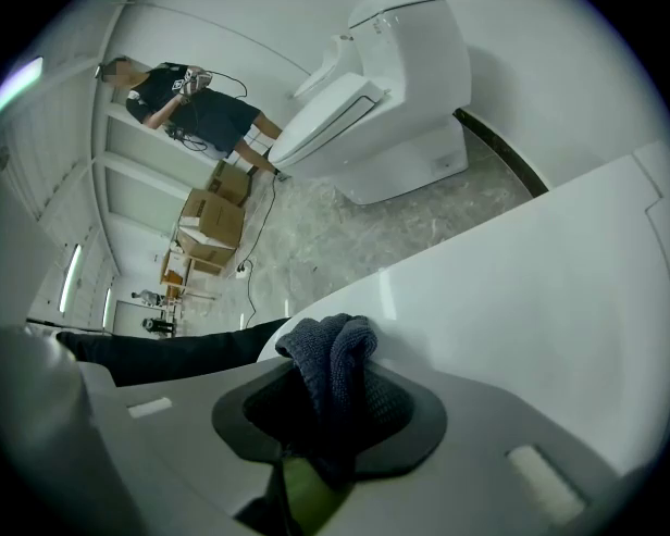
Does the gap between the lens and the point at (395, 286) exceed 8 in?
nope
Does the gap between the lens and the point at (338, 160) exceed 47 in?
nope
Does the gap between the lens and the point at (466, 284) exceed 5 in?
nope
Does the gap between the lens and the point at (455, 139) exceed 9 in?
yep
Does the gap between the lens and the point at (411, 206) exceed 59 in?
nope
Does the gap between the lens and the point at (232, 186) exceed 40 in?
yep
